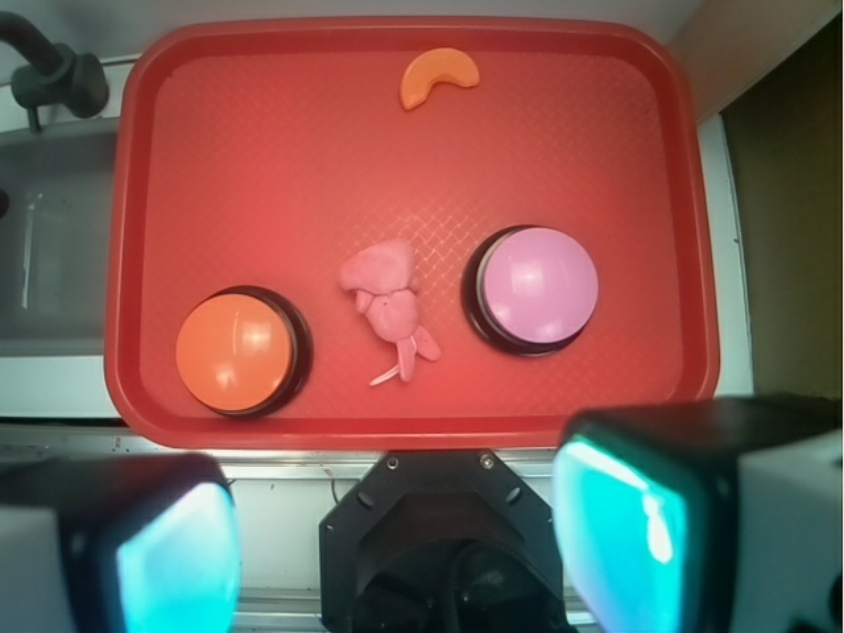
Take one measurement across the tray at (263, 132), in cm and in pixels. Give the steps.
True span ≈ 41.0 cm
Edges: (111, 236), (707, 230)
Span in the image = √((707 − 111)² + (236 − 230)²) = 596 px
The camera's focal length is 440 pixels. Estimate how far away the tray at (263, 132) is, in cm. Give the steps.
Depth = focal length × true span / span in the image = 440 × 41.0 / 596 = 30.3 cm
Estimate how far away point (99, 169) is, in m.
0.30
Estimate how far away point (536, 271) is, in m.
0.26
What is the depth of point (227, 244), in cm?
30.0
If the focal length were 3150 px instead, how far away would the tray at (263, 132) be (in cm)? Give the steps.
Depth = focal length × true span / span in the image = 3150 × 41.0 / 596 = 216.7 cm
